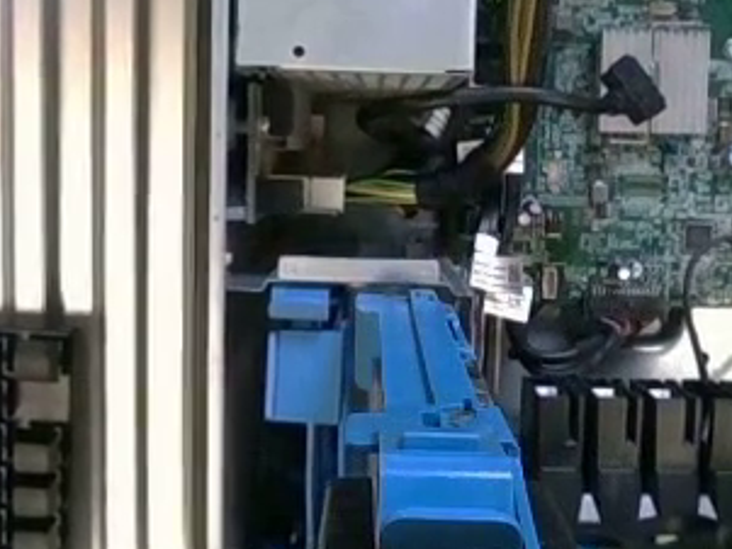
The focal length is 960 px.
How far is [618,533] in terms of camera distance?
0.332m

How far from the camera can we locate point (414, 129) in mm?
398

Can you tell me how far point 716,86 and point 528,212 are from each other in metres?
0.094

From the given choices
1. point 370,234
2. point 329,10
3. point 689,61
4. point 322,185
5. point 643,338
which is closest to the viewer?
point 329,10

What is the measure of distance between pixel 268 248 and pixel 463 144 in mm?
105

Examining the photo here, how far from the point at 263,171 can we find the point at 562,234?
0.159 m

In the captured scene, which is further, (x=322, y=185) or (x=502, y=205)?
(x=502, y=205)

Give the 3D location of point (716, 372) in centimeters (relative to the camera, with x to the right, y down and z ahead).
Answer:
(15.4, 4.3, 42.1)

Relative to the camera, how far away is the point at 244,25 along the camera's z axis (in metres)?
0.248

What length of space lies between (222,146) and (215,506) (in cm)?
9.9

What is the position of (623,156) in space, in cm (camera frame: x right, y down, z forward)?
(10.8, -5.0, 40.1)

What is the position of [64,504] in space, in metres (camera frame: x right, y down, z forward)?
(-0.131, 0.099, 0.417)

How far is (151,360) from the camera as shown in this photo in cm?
42.9

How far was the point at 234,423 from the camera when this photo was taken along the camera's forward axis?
288 mm

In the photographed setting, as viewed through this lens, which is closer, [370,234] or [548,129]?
[370,234]

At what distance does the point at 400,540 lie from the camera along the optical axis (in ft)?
0.378

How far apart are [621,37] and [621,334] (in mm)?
123

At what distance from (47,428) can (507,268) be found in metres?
0.210

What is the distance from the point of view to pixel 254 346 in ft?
0.934

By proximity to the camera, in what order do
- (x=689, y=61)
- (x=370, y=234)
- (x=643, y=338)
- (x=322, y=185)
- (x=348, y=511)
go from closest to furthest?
(x=348, y=511), (x=322, y=185), (x=370, y=234), (x=689, y=61), (x=643, y=338)

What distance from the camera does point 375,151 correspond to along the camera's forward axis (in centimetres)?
40.1

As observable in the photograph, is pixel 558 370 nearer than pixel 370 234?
No

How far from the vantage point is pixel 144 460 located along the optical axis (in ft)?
1.419
